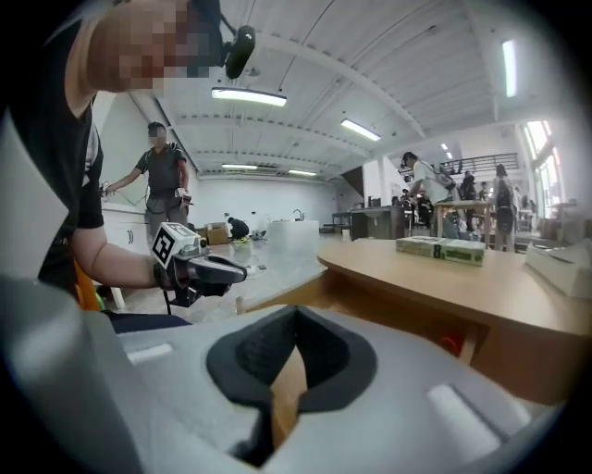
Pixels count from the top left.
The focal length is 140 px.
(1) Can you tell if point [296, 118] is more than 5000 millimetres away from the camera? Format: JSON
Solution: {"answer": false}
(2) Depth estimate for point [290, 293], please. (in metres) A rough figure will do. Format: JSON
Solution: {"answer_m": 0.33}
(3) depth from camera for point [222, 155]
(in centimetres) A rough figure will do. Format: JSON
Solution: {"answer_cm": 386}
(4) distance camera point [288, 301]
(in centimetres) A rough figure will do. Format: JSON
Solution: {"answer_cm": 32}
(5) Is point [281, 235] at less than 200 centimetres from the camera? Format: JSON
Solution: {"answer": false}
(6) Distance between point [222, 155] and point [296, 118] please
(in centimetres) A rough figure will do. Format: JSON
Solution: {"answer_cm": 272}
